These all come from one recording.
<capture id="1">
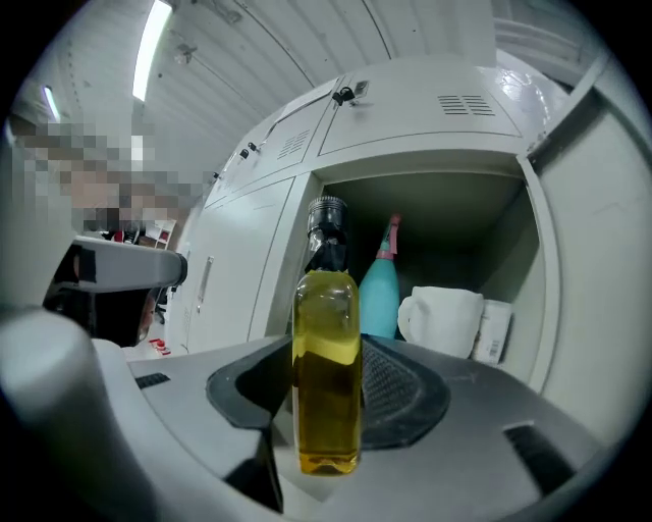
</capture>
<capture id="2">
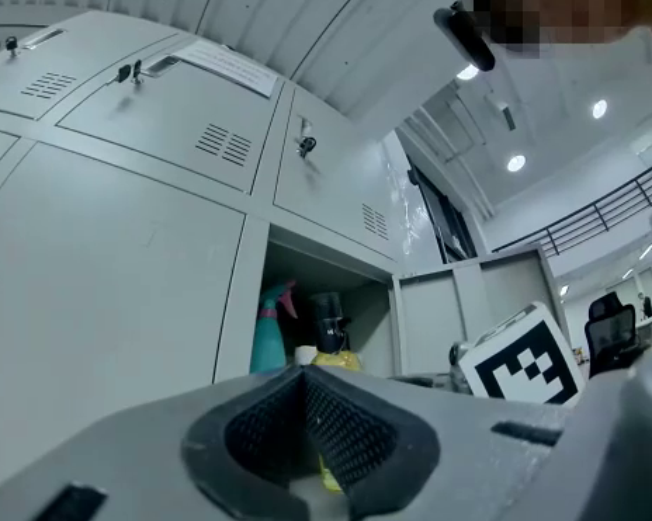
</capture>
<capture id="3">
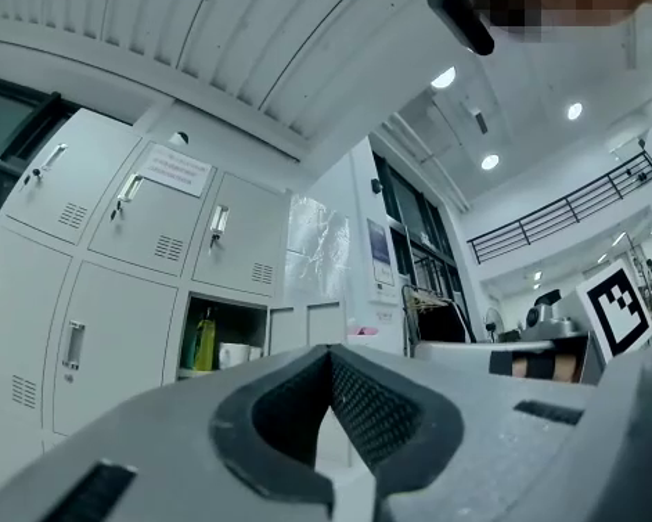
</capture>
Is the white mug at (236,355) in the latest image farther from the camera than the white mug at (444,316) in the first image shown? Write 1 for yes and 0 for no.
1
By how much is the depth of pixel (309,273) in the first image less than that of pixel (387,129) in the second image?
1.30 m.
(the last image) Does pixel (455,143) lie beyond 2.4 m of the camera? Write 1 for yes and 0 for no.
1
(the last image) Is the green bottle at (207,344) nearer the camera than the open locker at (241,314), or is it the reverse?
The green bottle.
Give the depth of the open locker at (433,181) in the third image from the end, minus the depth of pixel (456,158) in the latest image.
-4.26 m.
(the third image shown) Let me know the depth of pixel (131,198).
~0.46 m.
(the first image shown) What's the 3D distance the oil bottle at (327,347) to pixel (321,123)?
~0.34 m.
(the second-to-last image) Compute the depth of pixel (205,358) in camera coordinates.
~0.15 m.
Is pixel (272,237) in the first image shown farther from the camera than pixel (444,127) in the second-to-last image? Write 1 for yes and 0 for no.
0
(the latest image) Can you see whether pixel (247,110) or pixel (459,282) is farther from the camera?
Pixel (459,282).
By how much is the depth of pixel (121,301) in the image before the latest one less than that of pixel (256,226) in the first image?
0.11 m.
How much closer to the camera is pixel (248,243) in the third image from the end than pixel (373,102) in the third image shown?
0.99 m.
